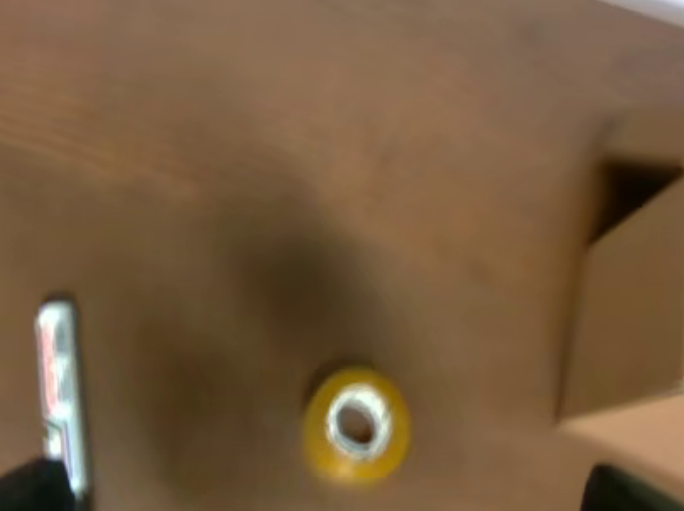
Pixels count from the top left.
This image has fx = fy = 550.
To pick up the tape roll at [357, 424], how wide is it across? Measure in centimeters. Just the number.
=> 5.5
